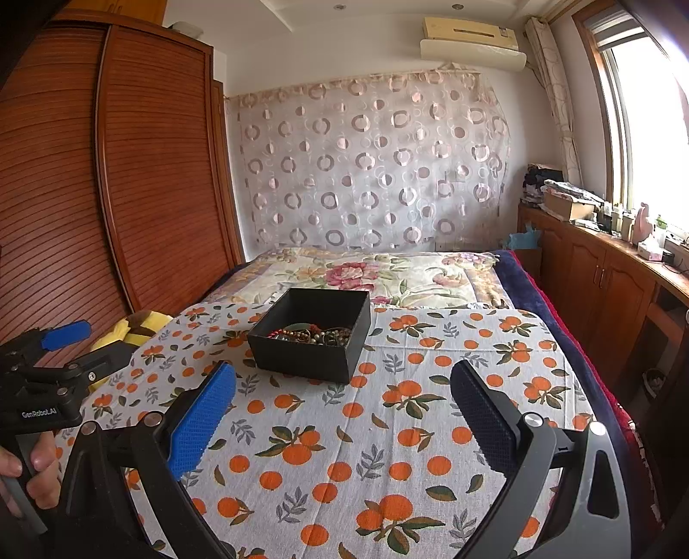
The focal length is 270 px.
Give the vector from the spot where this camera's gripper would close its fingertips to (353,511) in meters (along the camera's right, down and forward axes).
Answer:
(0.007, 0.139, 0.026)

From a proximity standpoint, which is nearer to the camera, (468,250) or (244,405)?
(244,405)

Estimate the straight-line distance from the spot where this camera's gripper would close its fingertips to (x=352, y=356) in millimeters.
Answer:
172

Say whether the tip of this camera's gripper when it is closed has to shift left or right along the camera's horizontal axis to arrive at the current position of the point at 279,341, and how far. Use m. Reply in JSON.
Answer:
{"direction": "left", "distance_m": 0.072}

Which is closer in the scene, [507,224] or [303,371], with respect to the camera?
[303,371]

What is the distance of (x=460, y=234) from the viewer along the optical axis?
6.579ft

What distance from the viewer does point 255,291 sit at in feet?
3.624

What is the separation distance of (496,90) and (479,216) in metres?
1.140

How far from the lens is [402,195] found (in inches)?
78.66

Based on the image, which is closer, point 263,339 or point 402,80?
point 263,339

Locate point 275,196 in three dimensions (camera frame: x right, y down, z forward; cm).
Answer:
(-59.3, -82.0, 217.8)

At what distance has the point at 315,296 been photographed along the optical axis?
39.3 cm

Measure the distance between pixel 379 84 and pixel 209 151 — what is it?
1.418 m

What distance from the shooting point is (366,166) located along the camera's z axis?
76.51 inches

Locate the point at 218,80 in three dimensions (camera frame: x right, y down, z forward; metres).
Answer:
(-1.151, -1.943, 1.667)

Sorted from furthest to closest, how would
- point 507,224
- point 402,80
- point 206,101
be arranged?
point 507,224 → point 402,80 → point 206,101

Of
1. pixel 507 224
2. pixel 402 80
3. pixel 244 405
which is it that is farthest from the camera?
pixel 507 224

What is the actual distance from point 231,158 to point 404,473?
2576 millimetres

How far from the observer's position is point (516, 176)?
1691 millimetres

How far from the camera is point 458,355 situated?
0.310 metres

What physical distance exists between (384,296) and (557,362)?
2.650 feet

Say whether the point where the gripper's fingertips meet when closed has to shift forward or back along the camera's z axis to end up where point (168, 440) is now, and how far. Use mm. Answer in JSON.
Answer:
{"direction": "back", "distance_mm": 73}

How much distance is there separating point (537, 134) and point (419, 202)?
4.201 feet

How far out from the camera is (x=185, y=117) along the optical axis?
0.907 metres

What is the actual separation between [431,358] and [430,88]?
2150mm

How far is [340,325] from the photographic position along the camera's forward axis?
0.391 metres

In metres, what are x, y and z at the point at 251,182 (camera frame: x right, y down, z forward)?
(-0.830, -0.970, 2.152)
